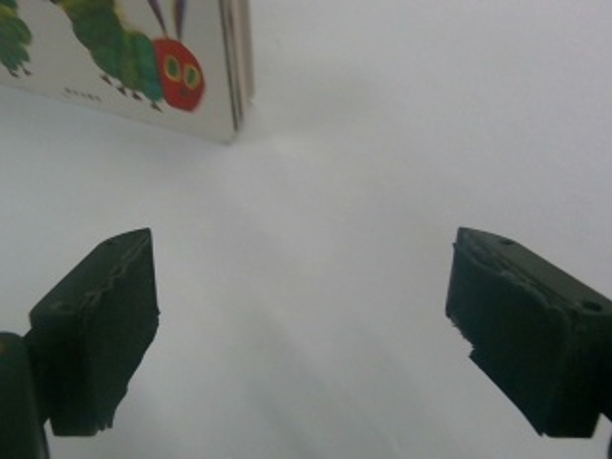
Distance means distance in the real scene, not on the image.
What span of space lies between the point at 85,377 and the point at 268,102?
0.698ft

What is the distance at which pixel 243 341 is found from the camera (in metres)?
0.178

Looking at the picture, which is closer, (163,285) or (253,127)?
(163,285)

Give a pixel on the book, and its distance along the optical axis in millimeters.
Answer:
[152,65], 204 millimeters

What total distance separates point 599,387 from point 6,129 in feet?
0.957

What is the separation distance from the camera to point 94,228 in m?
0.201

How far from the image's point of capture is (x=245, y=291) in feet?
0.620

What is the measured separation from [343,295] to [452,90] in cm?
15.3

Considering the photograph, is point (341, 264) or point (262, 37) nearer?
point (341, 264)

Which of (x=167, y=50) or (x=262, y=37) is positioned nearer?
(x=167, y=50)

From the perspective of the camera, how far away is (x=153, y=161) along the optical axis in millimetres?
225

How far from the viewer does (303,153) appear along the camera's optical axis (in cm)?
23.1

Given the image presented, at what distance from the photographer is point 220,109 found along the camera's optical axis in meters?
0.217

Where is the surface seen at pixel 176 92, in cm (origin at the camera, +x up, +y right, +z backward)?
(7.3, -6.9, -21.4)

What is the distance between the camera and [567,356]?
71mm

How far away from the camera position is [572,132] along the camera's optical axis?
24.8 cm

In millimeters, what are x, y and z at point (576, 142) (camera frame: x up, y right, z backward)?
(48, 149, -244)

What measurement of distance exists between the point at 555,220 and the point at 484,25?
0.515 feet
